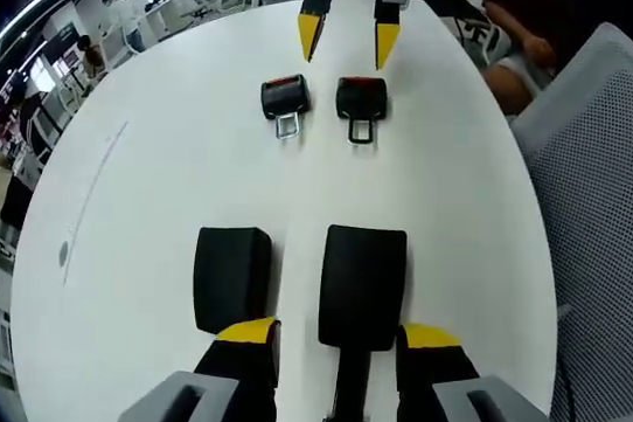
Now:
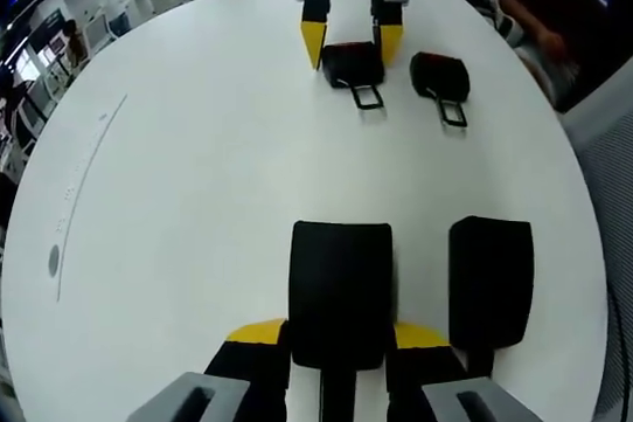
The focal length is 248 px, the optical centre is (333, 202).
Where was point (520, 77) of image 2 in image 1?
[467, 88]
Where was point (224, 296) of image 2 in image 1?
[171, 278]
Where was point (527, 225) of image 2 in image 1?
[398, 235]
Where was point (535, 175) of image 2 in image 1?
[453, 187]
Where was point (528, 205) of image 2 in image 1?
[435, 217]
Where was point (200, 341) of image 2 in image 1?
[153, 310]
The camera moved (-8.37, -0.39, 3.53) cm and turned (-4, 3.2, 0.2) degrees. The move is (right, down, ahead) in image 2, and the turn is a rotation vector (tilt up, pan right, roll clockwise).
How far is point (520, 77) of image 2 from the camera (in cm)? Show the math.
In image 1: (467, 88)
Lens distortion: too large to triangulate
Depth by eye ≈ 21.7 cm
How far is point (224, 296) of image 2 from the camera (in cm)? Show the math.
In image 1: (171, 278)
Lens distortion: too large to triangulate
Depth by eye ≈ 13.6 cm
